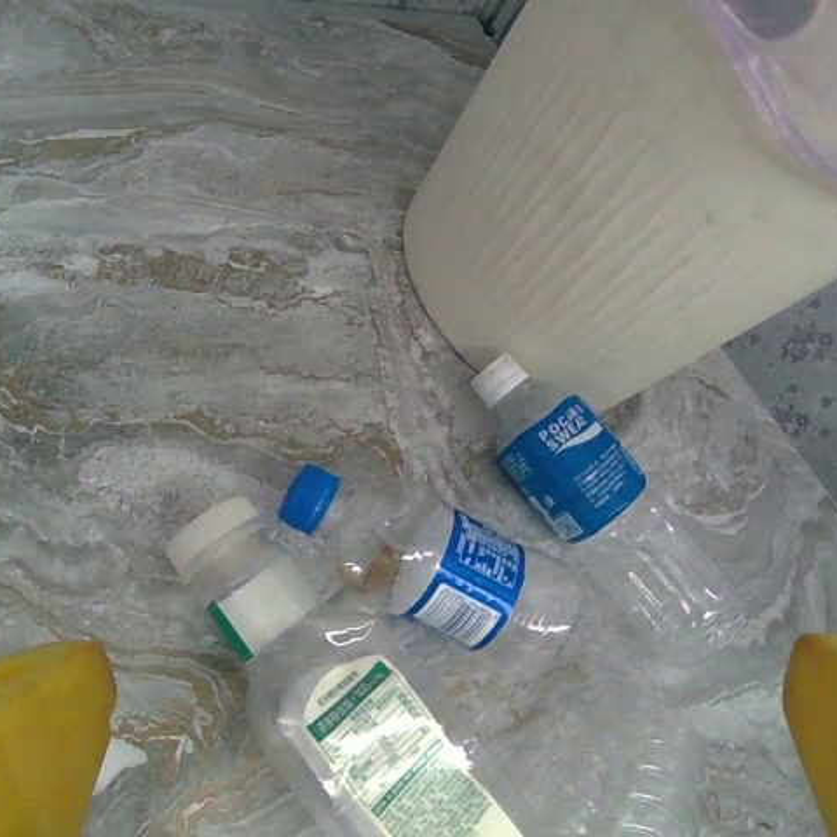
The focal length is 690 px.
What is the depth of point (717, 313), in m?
0.358
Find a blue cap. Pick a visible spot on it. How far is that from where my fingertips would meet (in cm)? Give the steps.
Where the fingertips would meet: pixel (445, 677), depth ≈ 9.3 cm
Blue cap: pixel (309, 497), depth ≈ 30.6 cm
Forward = object depth − fingertip depth = 30.6 − 9.3 = 21.3 cm
Right of the fingertips ≈ -5.8 cm
Down from the fingertips ≈ 0.0 cm
Total distance = √(forward² + right² + down²) = √(21.3² + (-5.8)² + 0.0²) = 22.1 cm
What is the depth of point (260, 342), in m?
0.380
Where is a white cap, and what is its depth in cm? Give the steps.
Position in the image: (503, 375)
Opposite edges: (479, 395), (517, 364)
Size in pixels = √((517 − 479)² + (395 − 364)²) = 49 px
Physical size ≈ 2.9 cm
Depth = focal length × physical size / size in pixels = 690 × 2.9 / 49 = 40.8 cm
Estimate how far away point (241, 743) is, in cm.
28.3
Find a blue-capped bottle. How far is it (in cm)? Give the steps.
Position in the image: (436, 565)
Opposite edges: (400, 612), (458, 510)
Size in pixels = √((458 − 400)² + (612 − 510)²) = 117 px
Physical size ≈ 5.3 cm
Depth = focal length × physical size / size in pixels = 690 × 5.3 / 117 = 31.3 cm
